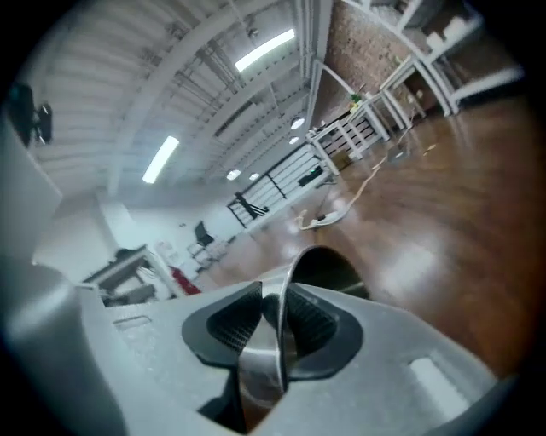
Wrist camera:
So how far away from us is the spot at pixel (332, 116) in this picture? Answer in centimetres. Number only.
361.9
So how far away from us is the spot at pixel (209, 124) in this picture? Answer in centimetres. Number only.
259.5
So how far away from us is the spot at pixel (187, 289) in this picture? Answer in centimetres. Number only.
111.5
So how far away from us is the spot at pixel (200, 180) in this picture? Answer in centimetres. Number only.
489.4
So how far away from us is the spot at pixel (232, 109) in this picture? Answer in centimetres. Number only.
245.6
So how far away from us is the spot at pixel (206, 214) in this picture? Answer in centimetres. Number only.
419.2
